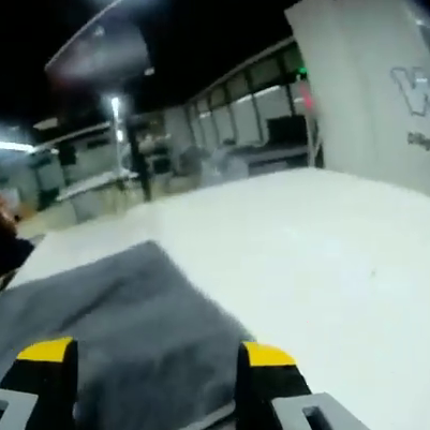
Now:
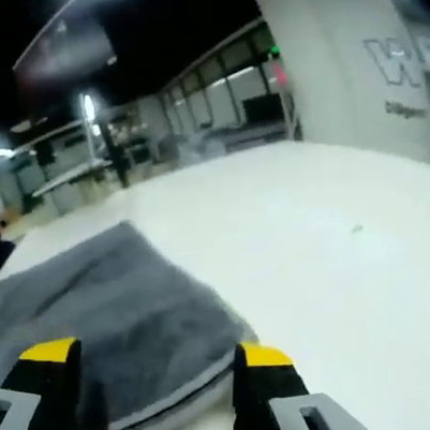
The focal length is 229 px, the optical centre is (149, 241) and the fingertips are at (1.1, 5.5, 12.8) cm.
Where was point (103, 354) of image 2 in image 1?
[132, 378]
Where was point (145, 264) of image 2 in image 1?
[174, 287]
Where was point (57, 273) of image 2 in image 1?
[81, 287]
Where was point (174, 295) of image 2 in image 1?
[204, 325]
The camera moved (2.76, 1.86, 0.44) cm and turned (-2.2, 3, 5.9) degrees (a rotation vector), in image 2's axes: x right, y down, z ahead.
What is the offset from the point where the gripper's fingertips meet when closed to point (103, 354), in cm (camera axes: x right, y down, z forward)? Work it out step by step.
Same point in image 1: (132, 378)
Lens distortion: too large to triangulate
Depth ≈ 16.7 cm
Right of the camera ≈ -3.7 cm
Down from the camera ≈ 9.2 cm
From the fingertips = (right, down, depth) − fingertips = (-3.7, 9.2, 16.7) − (1.1, 5.5, 12.8) = (-4.8, 3.7, 3.9) cm
Would closing now pinch that exact spot? no
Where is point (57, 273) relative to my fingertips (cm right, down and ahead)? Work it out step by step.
Same point in image 1: (81, 287)
Lens distortion: too large to triangulate
Depth ≈ 34.1 cm
Right of the camera ≈ -14.7 cm
Down from the camera ≈ 5.2 cm
From the fingertips = (right, down, depth) − fingertips = (-14.7, 5.2, 34.1) − (1.1, 5.5, 12.8) = (-15.8, -0.3, 21.3) cm
Would closing now pinch that exact spot? no
